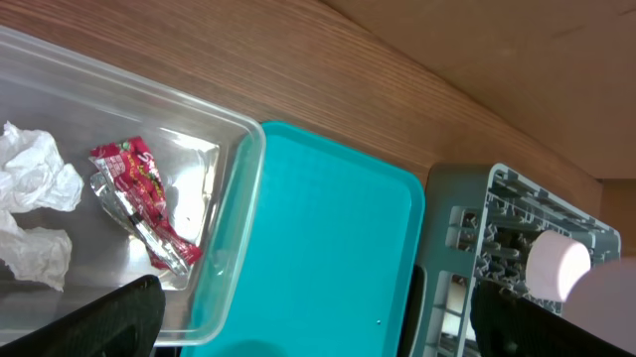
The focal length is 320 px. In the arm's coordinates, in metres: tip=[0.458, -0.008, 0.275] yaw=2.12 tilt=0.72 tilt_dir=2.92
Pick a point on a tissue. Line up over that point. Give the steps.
Tissue: at (34, 248)
Where the gripper would land: (176, 218)
Error right in the picture ≈ -0.111 m
Error up in the picture ≈ -0.020 m
Picture right, in the arm's axes = (cos(yaw), sin(yaw)) = (cos(2.12), sin(2.12)) = (-0.522, 0.853)
Picture up, in the arm's axes = (-sin(yaw), cos(yaw)) = (-0.853, -0.522)
Move = error right × picture right + error up × picture up = -0.111 × (-0.522, 0.853) + (-0.020) × (-0.853, -0.522) = (0.075, -0.084) m
New position = tip + move = (0.458, -0.008) + (0.075, -0.084) = (0.533, -0.092) m
Distance to move = √(0.075² + (-0.084)²) = 0.113 m
Lined up already (within 0.02 m)? 0.113 ≥ 0.02, so no
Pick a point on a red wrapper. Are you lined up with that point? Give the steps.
Red wrapper: at (129, 160)
Where the gripper would land: (176, 218)
Error right in the picture ≈ -0.045 m
Error up in the picture ≈ 0.057 m
Picture right, in the arm's axes = (cos(yaw), sin(yaw)) = (cos(2.12), sin(2.12)) = (-0.522, 0.853)
Picture up, in the arm's axes = (-sin(yaw), cos(yaw)) = (-0.853, -0.522)
Move = error right × picture right + error up × picture up = -0.045 × (-0.522, 0.853) + 0.057 × (-0.853, -0.522) = (-0.025, -0.068) m
New position = tip + move = (0.458, -0.008) + (-0.025, -0.068) = (0.433, -0.076) m
Distance to move = √((-0.025)² + (-0.068)²) = 0.072 m
Lined up (within 0.02 m)? 0.072 ≥ 0.02, so no
